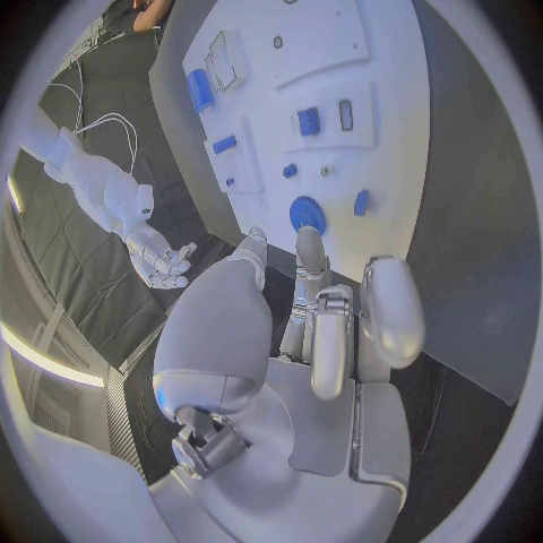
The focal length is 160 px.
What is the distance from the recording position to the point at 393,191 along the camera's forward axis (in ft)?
0.395

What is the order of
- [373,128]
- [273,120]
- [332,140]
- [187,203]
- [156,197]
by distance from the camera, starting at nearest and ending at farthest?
[373,128] < [332,140] < [273,120] < [156,197] < [187,203]

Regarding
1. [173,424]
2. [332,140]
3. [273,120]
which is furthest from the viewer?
[173,424]

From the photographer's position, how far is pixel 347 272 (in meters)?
0.227

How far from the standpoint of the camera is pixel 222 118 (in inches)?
8.57

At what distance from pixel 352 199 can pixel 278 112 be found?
12.4 cm

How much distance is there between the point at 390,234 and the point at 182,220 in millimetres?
1268

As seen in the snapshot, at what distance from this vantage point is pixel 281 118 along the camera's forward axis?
0.501ft

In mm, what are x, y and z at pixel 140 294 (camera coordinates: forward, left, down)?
(881, 973, 128)

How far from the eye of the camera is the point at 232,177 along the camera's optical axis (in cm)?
28.3

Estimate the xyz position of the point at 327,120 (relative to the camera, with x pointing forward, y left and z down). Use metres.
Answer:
(0.121, -0.054, -0.122)

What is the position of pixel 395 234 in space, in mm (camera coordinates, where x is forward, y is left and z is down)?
(142, -139, -35)

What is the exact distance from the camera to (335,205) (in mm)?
184

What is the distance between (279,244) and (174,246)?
1077 mm

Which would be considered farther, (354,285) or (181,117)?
(181,117)

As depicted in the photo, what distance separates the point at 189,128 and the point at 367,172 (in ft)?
1.438

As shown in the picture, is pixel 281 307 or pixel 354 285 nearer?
pixel 354 285

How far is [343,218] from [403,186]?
0.279 ft

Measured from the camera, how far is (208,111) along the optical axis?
0.226 meters

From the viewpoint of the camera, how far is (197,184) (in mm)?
489

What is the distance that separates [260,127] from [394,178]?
18.0 cm

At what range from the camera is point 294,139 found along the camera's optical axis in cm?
16.0
